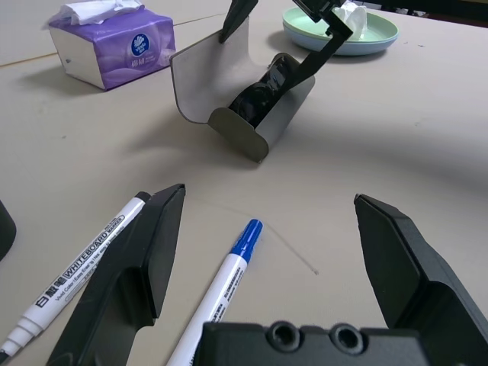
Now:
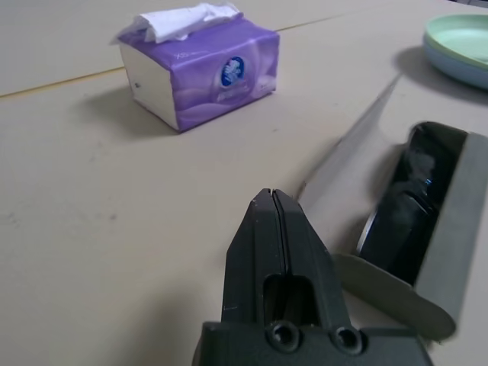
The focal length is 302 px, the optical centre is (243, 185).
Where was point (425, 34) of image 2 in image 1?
[283, 20]
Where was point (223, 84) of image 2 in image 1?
[134, 53]
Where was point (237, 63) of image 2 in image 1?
[142, 38]
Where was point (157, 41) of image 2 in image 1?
[80, 23]
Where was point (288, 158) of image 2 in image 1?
hidden
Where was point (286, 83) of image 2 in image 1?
hidden
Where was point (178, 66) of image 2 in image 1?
[99, 39]
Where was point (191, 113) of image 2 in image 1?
[113, 75]
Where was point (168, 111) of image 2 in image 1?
[95, 75]
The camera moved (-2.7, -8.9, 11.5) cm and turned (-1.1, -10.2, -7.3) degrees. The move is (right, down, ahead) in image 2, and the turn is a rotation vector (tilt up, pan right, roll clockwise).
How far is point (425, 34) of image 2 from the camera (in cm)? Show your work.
In image 1: (283, 20)
Lens distortion: small
With the camera's turn undone = (283, 20) rotated by (1.1, 10.2, 7.3) degrees = (363, 15)
Shift in x = 363 − 425 = -62 px
Pixels from centre = 363 − 243 = 120 px
Depth = (focal length × move right − pixels from centre × move ahead) / shift = (302 × (-2.7) − 120 × 11.5) / (-62) = (-815.4 − 1380) / (-62) = -2195.4 / (-62) = 35.4 cm
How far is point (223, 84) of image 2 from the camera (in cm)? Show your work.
In image 1: (134, 53)
Lens distortion: small
With the camera's turn undone = (134, 53) rotated by (1.1, 10.2, 7.3) degrees = (208, 43)
Shift in y = 43 − 84 = -41 px
Pixels from centre = 43 − 185 = -142 px
Depth = (focal length × move down − pixels from centre × move ahead) / shift = (302 × (-8.9) − (-142) × 11.5) / (-41) = (-2687.8 − (-1633)) / (-41) = -1054.8 / (-41) = 25.7 cm
